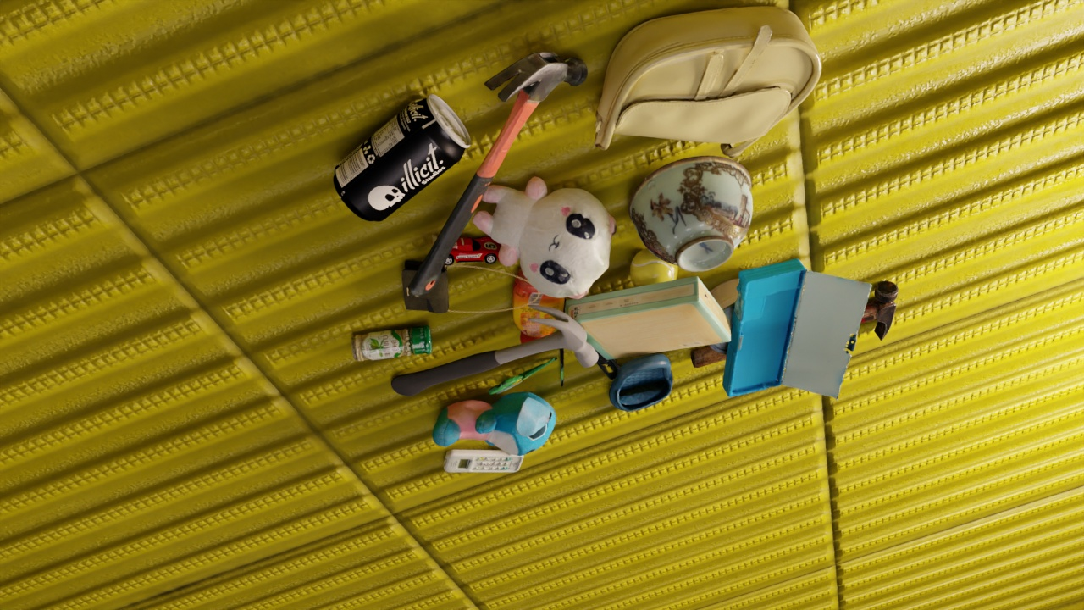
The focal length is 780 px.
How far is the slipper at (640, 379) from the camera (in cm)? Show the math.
Edges: (610, 384), (672, 384)
True span across the line of sight ≈ 9.6 cm
Apparent span = 672 − 610 = 62 px
Distance = focal length × true span ÷ apparent span = 780 × 9.6 ÷ 62 = 120.8 cm
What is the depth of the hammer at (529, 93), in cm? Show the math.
Edges: (580, 59), (408, 293)
True span across the line of sight ≈ 33.2 cm
Apparent span = √((580 − 408)² + (293 − 59)²) = 290 px
Distance = focal length × true span ÷ apparent span = 780 × 33.2 ÷ 290 = 89.3 cm
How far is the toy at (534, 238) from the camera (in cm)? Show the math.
Edges: (472, 222), (615, 222)
True span across the line of sight ≈ 17.9 cm
Apparent span = 615 − 472 = 143 px
Distance = focal length × true span ÷ apparent span = 780 × 17.9 ÷ 143 = 97.6 cm
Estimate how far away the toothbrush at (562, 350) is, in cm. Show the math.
Edges: (562, 303), (561, 387)
True span across the line of sight ≈ 12.7 cm
Apparent span = √((562 − 561)² + (387 − 303)²) = 84 px
Distance = focal length × true span ÷ apparent span = 780 × 12.7 ÷ 84 = 117.9 cm
